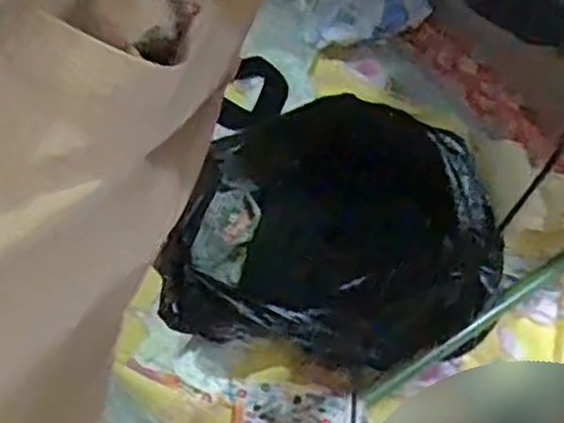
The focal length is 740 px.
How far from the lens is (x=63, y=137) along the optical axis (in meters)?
0.330

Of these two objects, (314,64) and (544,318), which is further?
(314,64)

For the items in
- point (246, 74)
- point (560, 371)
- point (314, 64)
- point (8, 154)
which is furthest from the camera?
point (314, 64)

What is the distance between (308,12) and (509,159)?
1.303 feet

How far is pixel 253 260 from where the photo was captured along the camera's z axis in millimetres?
881

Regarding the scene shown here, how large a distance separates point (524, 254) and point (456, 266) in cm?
22.9

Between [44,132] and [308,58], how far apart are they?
0.977 meters

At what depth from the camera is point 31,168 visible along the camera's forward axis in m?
0.332

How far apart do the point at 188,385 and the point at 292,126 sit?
0.320 m

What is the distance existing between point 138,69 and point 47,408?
0.965ft

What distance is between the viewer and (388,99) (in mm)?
1254

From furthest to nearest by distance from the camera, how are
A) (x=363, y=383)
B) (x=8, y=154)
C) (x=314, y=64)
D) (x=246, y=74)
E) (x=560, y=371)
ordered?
(x=314, y=64) → (x=246, y=74) → (x=363, y=383) → (x=8, y=154) → (x=560, y=371)

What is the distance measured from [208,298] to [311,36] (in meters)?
0.610

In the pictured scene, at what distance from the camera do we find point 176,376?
2.806ft

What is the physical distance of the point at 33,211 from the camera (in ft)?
1.106

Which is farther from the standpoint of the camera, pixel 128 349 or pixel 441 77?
pixel 441 77

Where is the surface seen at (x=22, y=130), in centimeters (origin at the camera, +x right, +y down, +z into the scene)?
(-11.4, -3.6, 32.5)

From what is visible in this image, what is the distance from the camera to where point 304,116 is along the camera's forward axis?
0.806 metres

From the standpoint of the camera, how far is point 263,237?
2.879 feet

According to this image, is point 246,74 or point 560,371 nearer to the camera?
point 560,371

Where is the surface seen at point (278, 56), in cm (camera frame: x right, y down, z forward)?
(-0.7, -26.9, 128.7)

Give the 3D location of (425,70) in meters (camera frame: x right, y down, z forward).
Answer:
(0.231, -0.227, 1.197)

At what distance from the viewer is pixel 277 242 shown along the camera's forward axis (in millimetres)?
873
